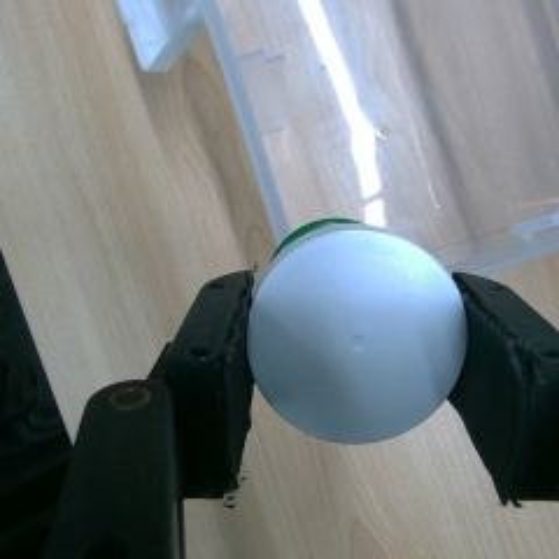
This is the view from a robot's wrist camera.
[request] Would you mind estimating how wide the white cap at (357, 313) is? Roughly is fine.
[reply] Around 4 cm, I'd say.
